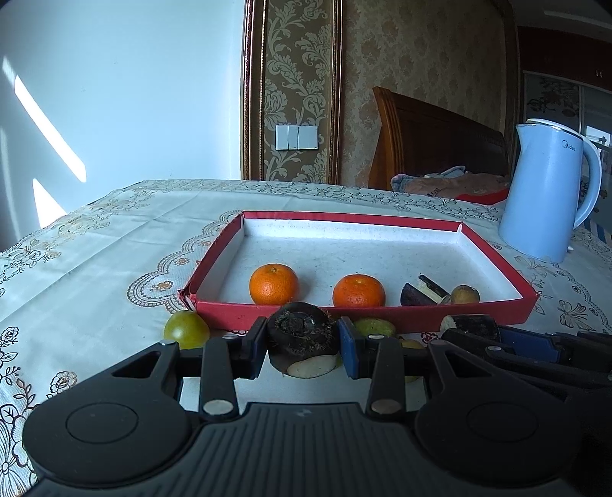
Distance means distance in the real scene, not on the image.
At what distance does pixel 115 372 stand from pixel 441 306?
0.21 metres

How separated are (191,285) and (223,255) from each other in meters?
0.08

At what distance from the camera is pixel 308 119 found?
3.229ft

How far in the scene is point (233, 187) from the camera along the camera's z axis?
2.141 feet

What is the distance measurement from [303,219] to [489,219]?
0.43 metres

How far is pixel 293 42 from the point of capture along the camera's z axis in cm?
82.0

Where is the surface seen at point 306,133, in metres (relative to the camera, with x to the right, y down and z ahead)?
(0.014, -0.447, 1.000)

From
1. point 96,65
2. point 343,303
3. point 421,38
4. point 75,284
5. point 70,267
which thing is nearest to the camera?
point 343,303

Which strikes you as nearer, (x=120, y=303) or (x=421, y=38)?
(x=120, y=303)

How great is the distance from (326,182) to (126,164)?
30.19 inches

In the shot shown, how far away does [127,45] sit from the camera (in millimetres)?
597

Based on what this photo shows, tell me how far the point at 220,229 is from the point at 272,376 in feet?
0.91

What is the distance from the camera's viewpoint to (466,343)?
0.441 ft

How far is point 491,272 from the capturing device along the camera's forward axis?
294 millimetres

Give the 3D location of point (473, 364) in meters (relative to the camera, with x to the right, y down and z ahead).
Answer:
(0.053, 0.035, 0.073)

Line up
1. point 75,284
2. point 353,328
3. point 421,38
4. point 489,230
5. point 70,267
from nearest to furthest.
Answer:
point 353,328 → point 75,284 → point 70,267 → point 489,230 → point 421,38

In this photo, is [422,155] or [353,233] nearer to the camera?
[353,233]

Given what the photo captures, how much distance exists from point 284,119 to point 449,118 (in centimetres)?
113.7

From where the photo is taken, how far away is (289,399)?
0.539ft

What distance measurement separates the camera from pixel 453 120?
146.9 centimetres

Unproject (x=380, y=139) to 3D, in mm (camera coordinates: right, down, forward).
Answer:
(350, -519, 1190)

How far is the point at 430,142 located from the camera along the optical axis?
1.33m

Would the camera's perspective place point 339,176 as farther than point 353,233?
Yes
